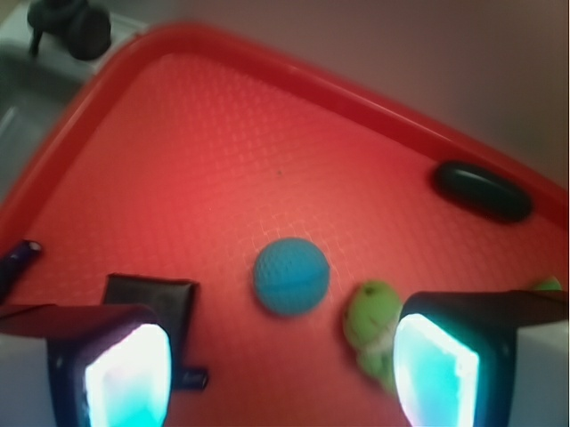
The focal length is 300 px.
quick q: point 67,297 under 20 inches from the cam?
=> yep
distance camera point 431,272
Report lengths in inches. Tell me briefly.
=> The depth is 8.7 inches.
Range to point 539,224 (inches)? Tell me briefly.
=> Depth: 9.3 inches.
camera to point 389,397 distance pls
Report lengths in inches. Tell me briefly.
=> It's about 7.7 inches away.
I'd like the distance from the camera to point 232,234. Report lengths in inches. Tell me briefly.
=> Looks like 8.7 inches.
